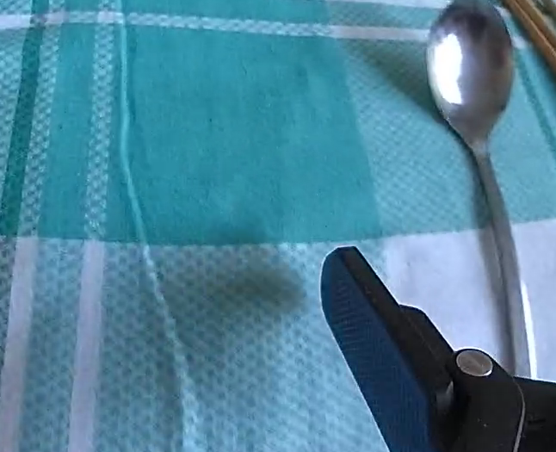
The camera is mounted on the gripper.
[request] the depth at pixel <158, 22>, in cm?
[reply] approximately 15.4 centimeters
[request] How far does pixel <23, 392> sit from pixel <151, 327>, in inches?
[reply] approximately 1.3 inches
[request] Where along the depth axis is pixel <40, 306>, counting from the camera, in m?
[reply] approximately 0.114 meters
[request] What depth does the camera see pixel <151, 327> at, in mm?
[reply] approximately 120 millimeters
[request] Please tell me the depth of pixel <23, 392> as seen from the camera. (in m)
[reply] approximately 0.106 meters
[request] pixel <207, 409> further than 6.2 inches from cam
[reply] no
